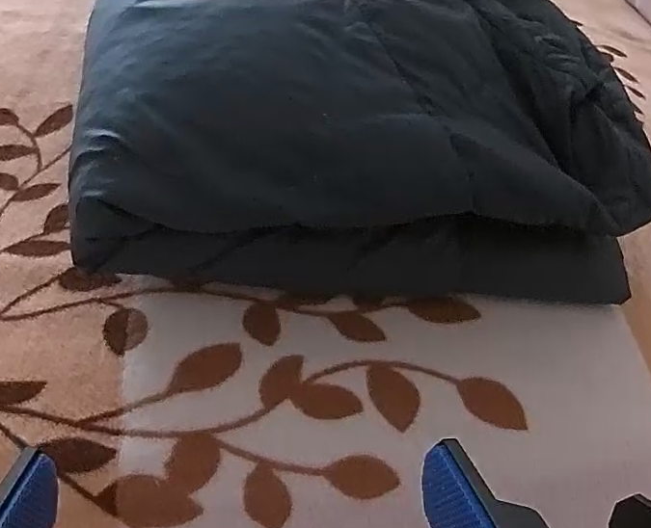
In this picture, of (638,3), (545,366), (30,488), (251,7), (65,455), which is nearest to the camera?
(30,488)

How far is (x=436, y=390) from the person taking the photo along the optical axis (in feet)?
0.79

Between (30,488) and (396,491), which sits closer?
(30,488)

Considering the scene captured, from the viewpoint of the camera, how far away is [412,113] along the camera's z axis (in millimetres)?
218

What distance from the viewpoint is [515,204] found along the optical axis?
0.749 ft

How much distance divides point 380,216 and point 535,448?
0.388 feet

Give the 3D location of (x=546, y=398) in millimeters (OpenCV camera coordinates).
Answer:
(101, 58, 249)

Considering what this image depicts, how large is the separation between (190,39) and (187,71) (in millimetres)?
18

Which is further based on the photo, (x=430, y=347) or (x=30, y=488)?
(x=430, y=347)

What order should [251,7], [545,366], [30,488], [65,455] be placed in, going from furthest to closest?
[545,366] → [251,7] → [65,455] → [30,488]

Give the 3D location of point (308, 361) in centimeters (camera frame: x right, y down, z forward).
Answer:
(-0.7, 3.9, 23.6)

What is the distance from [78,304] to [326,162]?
11.8cm

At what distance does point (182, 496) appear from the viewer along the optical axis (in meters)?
0.20

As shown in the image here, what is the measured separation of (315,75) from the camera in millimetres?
213

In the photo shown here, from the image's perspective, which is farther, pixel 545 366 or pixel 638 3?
pixel 638 3

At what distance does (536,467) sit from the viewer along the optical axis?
0.747 feet

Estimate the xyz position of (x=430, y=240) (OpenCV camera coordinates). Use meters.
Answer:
(0.045, -0.010, 0.248)

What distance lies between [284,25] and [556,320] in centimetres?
18.6

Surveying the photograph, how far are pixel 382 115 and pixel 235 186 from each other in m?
0.06

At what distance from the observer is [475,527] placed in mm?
91

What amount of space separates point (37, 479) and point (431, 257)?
18.8cm

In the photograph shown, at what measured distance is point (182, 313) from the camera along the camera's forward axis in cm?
23.9

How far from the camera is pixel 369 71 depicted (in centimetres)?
22.1
